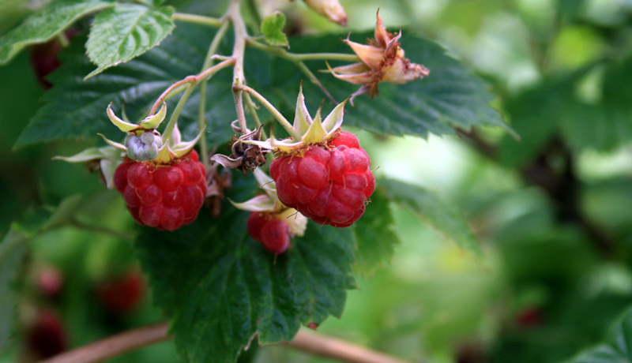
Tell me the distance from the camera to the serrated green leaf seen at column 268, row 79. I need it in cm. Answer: 18.4 cm
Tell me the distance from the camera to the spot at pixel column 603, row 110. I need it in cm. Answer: 25.9 cm
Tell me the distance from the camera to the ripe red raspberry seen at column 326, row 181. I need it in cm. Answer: 13.3 cm
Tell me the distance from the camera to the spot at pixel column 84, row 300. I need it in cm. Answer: 26.1 cm
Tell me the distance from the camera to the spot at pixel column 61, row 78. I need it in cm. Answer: 16.5 cm
